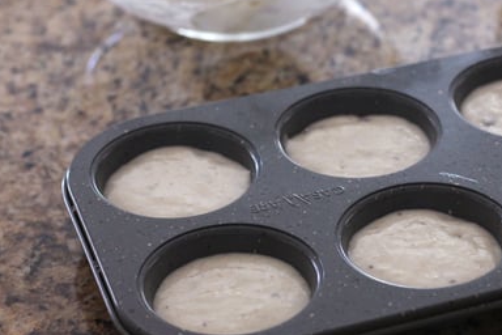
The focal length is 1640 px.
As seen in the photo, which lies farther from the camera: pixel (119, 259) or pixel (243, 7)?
pixel (243, 7)

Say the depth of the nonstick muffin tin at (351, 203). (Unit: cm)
69.8

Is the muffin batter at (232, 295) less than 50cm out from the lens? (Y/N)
N

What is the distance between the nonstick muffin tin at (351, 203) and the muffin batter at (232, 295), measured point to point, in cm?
6.6

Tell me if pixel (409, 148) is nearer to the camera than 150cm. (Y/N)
Y

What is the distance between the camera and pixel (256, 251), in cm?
69.2

